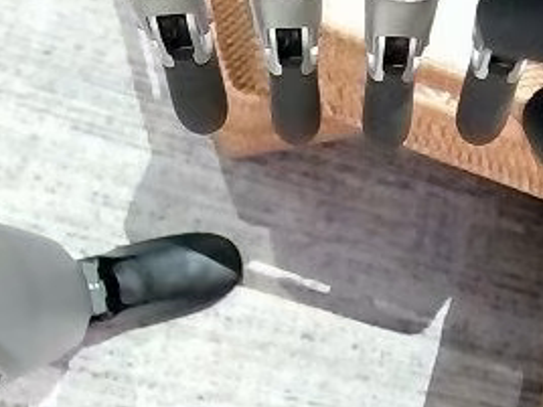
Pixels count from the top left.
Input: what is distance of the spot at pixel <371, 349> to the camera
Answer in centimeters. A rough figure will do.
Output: Roughly 55 centimeters
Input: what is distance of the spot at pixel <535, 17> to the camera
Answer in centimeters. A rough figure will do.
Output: Roughly 6 centimeters
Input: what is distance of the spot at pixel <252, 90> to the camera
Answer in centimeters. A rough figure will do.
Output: Roughly 48 centimeters
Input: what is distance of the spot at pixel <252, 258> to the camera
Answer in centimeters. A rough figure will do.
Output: Roughly 56 centimeters
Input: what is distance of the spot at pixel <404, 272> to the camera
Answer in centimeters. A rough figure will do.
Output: Roughly 57 centimeters
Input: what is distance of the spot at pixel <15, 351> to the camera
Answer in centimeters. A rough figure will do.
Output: Roughly 27 centimeters
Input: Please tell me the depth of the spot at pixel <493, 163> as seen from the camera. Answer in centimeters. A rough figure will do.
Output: Roughly 45 centimeters
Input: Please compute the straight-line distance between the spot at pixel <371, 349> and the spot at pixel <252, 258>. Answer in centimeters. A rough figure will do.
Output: Roughly 14 centimeters
